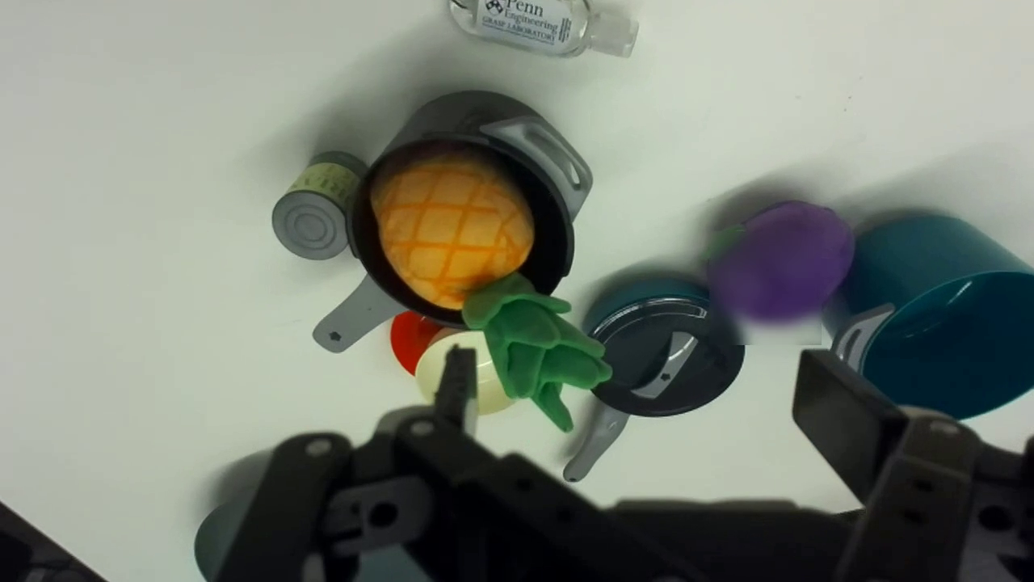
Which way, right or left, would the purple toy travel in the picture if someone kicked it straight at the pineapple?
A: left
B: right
A: left
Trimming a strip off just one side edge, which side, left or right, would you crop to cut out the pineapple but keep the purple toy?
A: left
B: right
A: left
